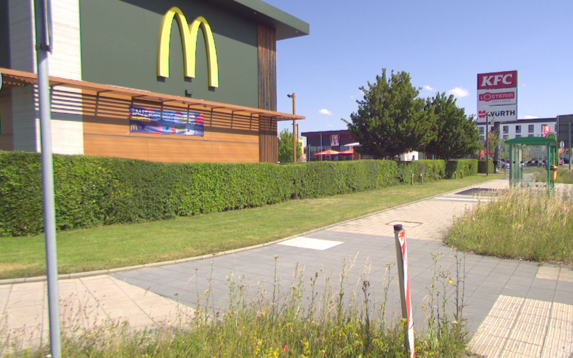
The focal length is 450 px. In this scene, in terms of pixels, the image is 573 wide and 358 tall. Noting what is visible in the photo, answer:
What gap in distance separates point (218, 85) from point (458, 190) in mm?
12507

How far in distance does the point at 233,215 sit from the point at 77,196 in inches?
154

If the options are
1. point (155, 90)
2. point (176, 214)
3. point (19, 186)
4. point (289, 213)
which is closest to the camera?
point (19, 186)

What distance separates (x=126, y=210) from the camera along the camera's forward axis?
36.7 ft

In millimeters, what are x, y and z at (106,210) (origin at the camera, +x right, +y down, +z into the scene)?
(-4295, 739, 11018)

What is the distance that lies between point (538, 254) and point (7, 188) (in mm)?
10202

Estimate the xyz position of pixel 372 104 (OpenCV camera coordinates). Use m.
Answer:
(4.96, -4.09, 25.53)

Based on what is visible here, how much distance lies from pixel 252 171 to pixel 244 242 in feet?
19.7

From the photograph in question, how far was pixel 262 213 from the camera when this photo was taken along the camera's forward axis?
42.9ft

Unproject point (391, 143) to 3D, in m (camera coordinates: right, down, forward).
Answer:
(5.95, -1.89, 25.08)

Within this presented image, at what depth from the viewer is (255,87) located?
79.4 feet

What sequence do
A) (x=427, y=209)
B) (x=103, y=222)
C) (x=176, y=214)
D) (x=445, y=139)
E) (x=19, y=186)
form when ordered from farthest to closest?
(x=445, y=139)
(x=427, y=209)
(x=176, y=214)
(x=103, y=222)
(x=19, y=186)

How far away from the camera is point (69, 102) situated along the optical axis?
16.0 meters

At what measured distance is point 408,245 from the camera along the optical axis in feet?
28.3

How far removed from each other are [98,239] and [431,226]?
7.41 meters

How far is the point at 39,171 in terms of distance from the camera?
31.8 feet

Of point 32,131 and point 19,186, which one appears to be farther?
point 32,131

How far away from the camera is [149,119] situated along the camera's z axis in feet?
61.1

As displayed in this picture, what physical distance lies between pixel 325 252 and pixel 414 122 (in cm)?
1780

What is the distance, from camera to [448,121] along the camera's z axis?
3323cm

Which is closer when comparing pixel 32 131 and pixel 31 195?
pixel 31 195

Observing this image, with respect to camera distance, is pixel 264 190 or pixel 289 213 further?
pixel 264 190

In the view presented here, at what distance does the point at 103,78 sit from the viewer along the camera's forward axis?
17009 millimetres
